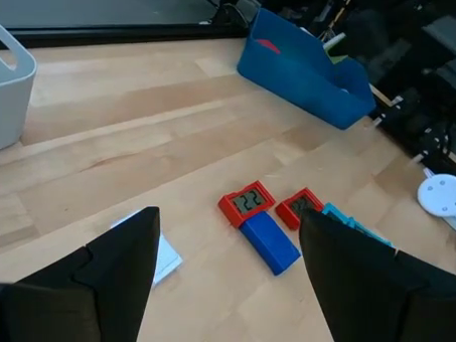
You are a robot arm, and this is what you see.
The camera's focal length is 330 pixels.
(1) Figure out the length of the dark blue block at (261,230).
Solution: 0.062 m.
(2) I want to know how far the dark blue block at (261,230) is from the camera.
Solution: 0.346 m.
